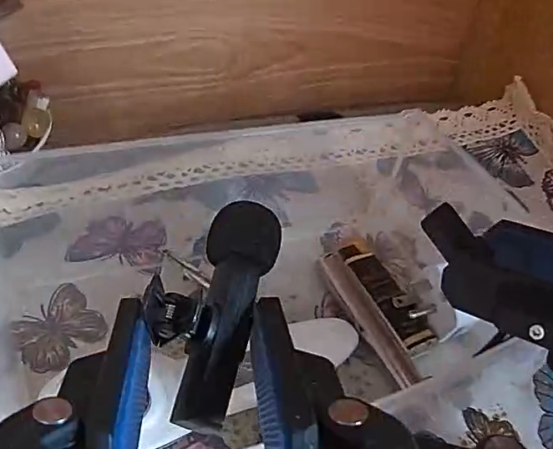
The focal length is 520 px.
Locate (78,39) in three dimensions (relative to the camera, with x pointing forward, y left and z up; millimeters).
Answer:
(314, 133, 126)

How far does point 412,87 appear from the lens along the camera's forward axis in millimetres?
493

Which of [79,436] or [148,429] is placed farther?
[148,429]

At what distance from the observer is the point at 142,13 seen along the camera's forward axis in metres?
0.324

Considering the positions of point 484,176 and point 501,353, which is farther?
point 484,176

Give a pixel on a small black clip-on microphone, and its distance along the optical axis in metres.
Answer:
[232,306], 0.120 metres

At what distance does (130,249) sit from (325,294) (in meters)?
0.110

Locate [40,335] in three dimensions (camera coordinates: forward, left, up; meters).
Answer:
(0.222, 0.110, -0.055)

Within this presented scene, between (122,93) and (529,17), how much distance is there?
36.6 cm

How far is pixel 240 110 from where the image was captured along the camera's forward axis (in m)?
0.418

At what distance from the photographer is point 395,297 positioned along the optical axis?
26.9 cm

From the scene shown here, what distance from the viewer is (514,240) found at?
0.561 ft

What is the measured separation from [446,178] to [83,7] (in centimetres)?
29.5

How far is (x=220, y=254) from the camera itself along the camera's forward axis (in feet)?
0.415

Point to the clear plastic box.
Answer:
(2, 231)

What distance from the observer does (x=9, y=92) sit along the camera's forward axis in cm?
27.6

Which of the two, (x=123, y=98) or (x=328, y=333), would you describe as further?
(x=123, y=98)

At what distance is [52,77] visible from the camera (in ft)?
1.057

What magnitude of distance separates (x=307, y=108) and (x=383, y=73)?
0.085 meters
